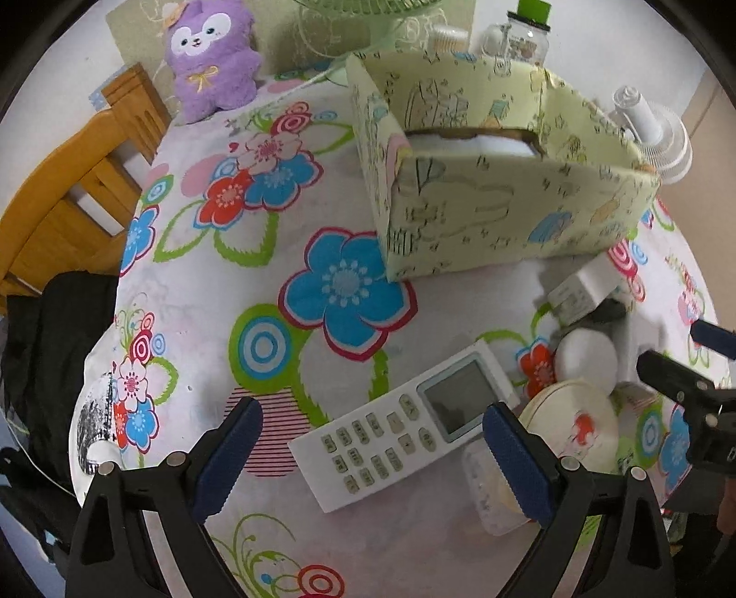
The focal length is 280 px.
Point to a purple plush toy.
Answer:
(209, 60)

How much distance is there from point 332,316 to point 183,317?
4.51 inches

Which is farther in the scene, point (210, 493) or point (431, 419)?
point (431, 419)

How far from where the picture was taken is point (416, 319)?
16.9 centimetres

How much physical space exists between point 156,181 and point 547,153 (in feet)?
1.416

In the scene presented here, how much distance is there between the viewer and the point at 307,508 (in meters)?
0.134

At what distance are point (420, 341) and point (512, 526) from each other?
0.446 ft

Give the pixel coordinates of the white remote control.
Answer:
(405, 428)

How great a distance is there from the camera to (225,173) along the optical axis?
22.4 centimetres

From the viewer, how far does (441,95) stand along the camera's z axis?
0.172 m

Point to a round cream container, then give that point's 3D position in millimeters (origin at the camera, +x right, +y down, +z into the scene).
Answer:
(575, 423), at (104, 52, 109)

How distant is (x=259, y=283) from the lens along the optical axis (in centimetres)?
18.1

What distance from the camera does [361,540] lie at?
5.01 inches

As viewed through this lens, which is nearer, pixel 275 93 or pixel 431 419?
pixel 431 419

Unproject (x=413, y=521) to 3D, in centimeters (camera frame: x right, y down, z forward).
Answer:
(2.5, 11.4, 13.1)

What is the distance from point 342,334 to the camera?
168mm

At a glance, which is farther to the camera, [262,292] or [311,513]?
[262,292]

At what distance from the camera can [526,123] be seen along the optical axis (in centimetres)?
19.9

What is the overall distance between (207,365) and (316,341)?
0.078m

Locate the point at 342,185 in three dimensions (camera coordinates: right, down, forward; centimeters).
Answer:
(-2.2, -10.9, 20.8)
